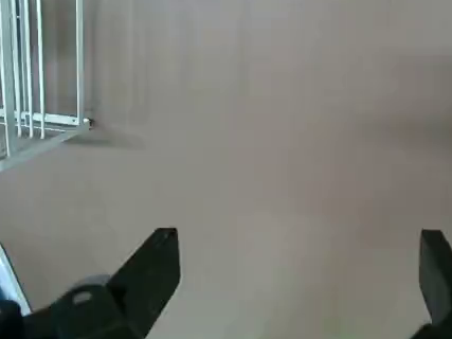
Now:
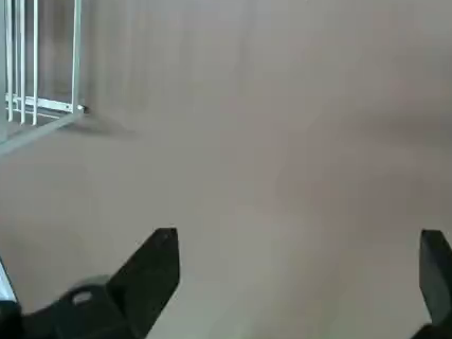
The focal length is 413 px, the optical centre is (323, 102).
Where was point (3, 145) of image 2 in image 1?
[12, 159]
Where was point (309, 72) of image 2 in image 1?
[306, 75]
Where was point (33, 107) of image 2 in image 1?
[40, 122]
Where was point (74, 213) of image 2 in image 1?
[84, 224]
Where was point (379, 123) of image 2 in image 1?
[377, 122]
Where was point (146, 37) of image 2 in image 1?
[147, 49]
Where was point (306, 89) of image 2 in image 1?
[304, 92]
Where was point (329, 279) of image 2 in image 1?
[337, 278]
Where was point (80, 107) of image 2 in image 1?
[86, 120]
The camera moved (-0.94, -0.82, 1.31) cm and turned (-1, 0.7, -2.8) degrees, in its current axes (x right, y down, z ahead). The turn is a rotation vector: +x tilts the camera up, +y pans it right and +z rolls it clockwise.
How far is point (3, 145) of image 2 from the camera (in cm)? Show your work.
In image 1: (12, 159)
Lens distortion: small
Corrected for the turn = (12, 159) rotated by (1, -0.7, 2.8) degrees = (2, 137)
Shift in y = 137 - 145 = -8 px, too small to triangulate
Depth ≈ 45.3 cm
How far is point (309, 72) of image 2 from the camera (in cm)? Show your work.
In image 1: (306, 75)
Lens distortion: small
Corrected for the turn = (306, 75) rotated by (1, -0.7, 2.8) degrees = (302, 67)
Shift in x = 302 - 309 = -7 px, too small to triangulate
Depth ≈ 57.9 cm
